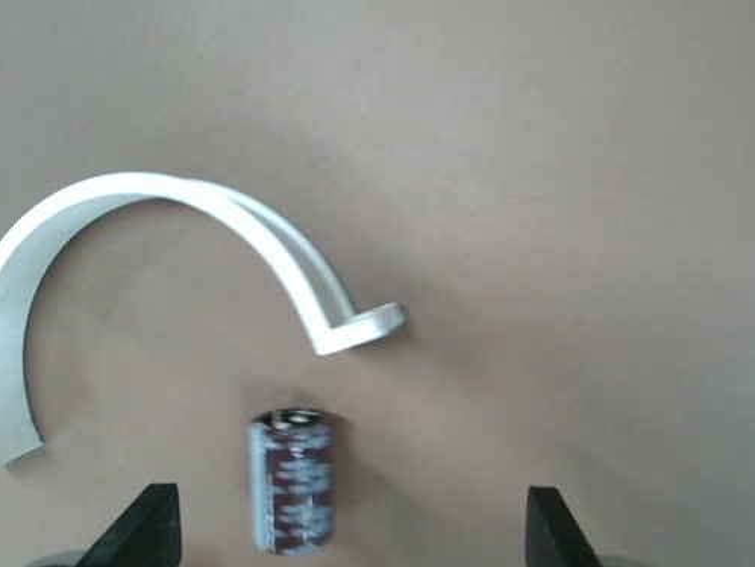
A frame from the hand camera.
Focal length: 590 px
Need the electrolytic capacitor's length. Give it in centimetres. Number only.
5

From where this photo was taken, how far away is the electrolytic capacitor? Give it in centimetres. Number only.
21

Can you estimate how wide the electrolytic capacitor actually is? Give it in centimetres. Number only.
3

